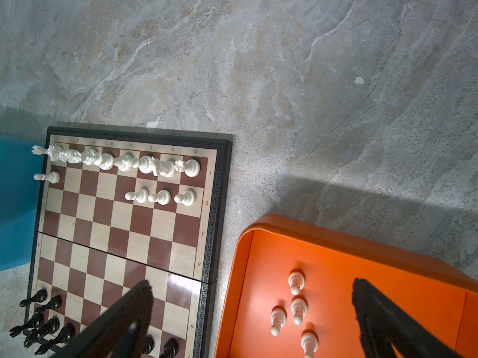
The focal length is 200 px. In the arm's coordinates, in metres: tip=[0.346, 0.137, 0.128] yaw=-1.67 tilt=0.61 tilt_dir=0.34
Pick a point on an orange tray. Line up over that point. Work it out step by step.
Orange tray: pixel (467, 315)
Where the gripper would land: (281, 237)
Error right in the image ≈ 0.145 m
Error up in the image ≈ -0.048 m
Image right, in the arm's axes = (cos(yaw), sin(yaw)) = (cos(-1.67), sin(-1.67)) = (-0.099, -0.995)
Image up, in the arm's axes = (-sin(yaw), cos(yaw)) = (0.995, -0.099)
Move = error right × image right + error up × image up = 0.145 × (-0.099, -0.995) + (-0.048) × (0.995, -0.099) = (-0.062, -0.140) m
Target = tip + move = (0.346, 0.137) + (-0.062, -0.140) = (0.284, -0.003) m
Distance to move = √((-0.062)² + (-0.140)²) = 0.153 m
Already lined up (within 0.02 m)? 0.153 ≥ 0.02, so no
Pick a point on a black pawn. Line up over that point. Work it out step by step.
Black pawn: pixel (40, 296)
Where the gripper would land: (281, 237)
Error right in the image ≈ -0.331 m
Error up in the image ≈ -0.089 m
Image right, in the arm's axes = (cos(yaw), sin(yaw)) = (cos(-1.67), sin(-1.67)) = (-0.099, -0.995)
Image up, in the arm's axes = (-sin(yaw), cos(yaw)) = (0.995, -0.099)
Move = error right × image right + error up × image up = -0.331 × (-0.099, -0.995) + (-0.089) × (0.995, -0.099) = (-0.056, 0.338) m
Target = tip + move = (0.346, 0.137) + (-0.056, 0.338) = (0.290, 0.475) m
Distance to move = √((-0.056)² + 0.338²) = 0.343 m
Already lined up (within 0.02 m)? 0.343 ≥ 0.02, so no
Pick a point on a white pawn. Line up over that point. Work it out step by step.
White pawn: pixel (162, 197)
Where the gripper would land: (281, 237)
Error right in the image ≈ -0.128 m
Error up in the image ≈ 0.037 m
Image right, in the arm's axes = (cos(yaw), sin(yaw)) = (cos(-1.67), sin(-1.67)) = (-0.099, -0.995)
Image up, in the arm's axes = (-sin(yaw), cos(yaw)) = (0.995, -0.099)
Move = error right × image right + error up × image up = -0.128 × (-0.099, -0.995) + 0.037 × (0.995, -0.099) = (0.049, 0.124) m
Target = tip + move = (0.346, 0.137) + (0.049, 0.124) = (0.395, 0.261) m
Distance to move = √(0.049² + 0.124²) = 0.133 m
Already lined up (within 0.02 m)? 0.133 ≥ 0.02, so no
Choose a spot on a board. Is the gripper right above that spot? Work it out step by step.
Board: pixel (108, 242)
Where the gripper would land: (281, 237)
Error right in the image ≈ -0.218 m
Error up in the image ≈ -0.016 m
Image right, in the arm's axes = (cos(yaw), sin(yaw)) = (cos(-1.67), sin(-1.67)) = (-0.099, -0.995)
Image up, in the arm's axes = (-sin(yaw), cos(yaw)) = (0.995, -0.099)
Move = error right × image right + error up × image up = -0.218 × (-0.099, -0.995) + (-0.016) × (0.995, -0.099) = (0.006, 0.218) m
Target = tip + move = (0.346, 0.137) + (0.006, 0.218) = (0.352, 0.355) m
Distance to move = √(0.006² + 0.218²) = 0.218 m
Lined up (within 0.02 m)? 0.218 ≥ 0.02, so no
